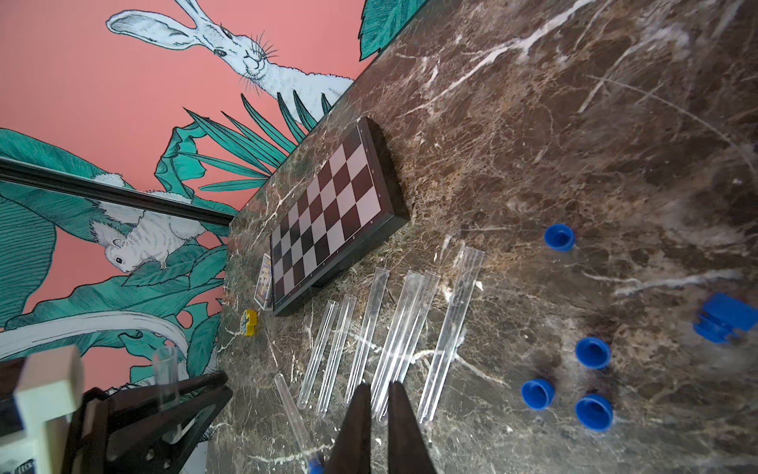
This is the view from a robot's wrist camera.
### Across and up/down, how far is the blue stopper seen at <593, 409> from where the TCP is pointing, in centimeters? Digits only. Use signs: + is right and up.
(12.4, -5.8)

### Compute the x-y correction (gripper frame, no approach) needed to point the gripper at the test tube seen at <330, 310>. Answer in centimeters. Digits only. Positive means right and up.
(-6.4, -14.9)

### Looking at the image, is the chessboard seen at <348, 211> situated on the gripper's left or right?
left

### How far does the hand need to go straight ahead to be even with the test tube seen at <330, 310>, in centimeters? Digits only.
22.2

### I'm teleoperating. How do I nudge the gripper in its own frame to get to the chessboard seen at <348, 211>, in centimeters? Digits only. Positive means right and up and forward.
(-3.5, -2.4, 24.3)

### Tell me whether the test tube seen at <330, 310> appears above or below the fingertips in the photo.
above

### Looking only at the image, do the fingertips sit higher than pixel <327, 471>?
yes

